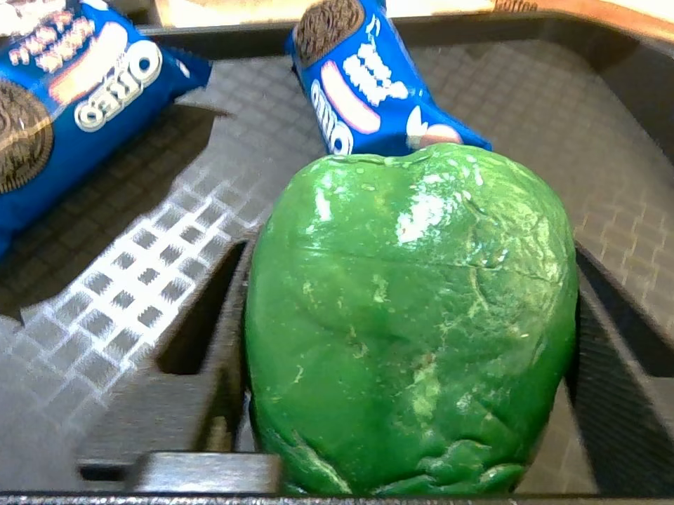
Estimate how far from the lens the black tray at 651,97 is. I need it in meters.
It's 0.217 meters away.

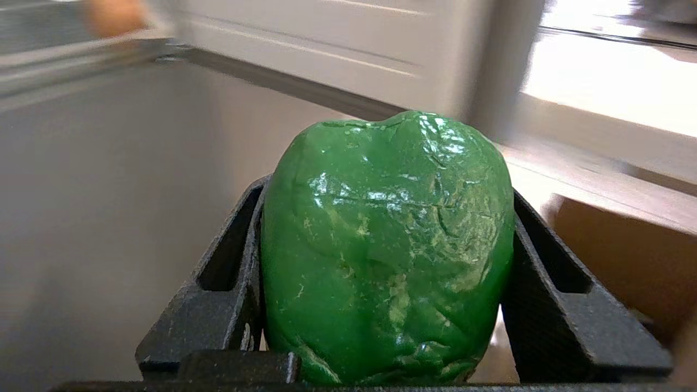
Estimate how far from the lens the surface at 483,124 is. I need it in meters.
It's 0.329 meters away.

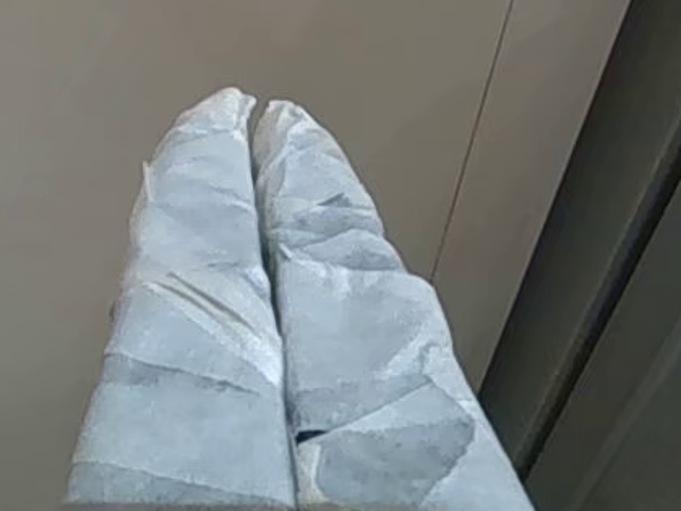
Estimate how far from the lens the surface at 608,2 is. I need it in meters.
It's 0.494 meters away.

